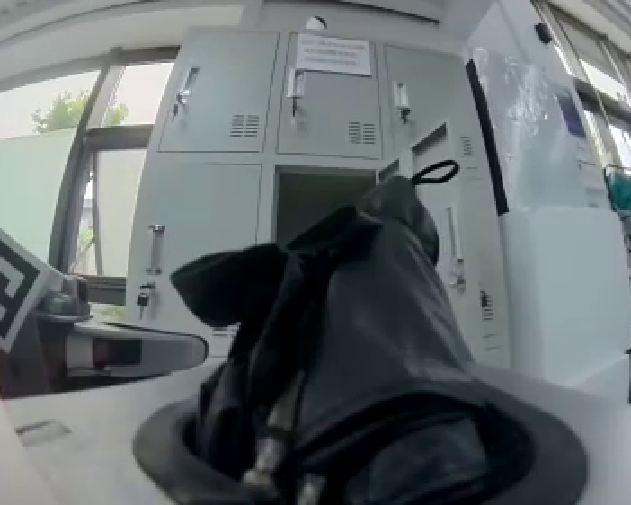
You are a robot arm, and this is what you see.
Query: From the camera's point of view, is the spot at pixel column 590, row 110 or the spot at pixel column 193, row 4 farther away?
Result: The spot at pixel column 590, row 110, it's more distant.
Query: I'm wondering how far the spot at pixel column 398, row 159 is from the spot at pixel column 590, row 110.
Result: Around 2940 mm, point to point.
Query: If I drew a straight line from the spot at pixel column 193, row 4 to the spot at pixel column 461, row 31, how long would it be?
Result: Just about 1653 mm.
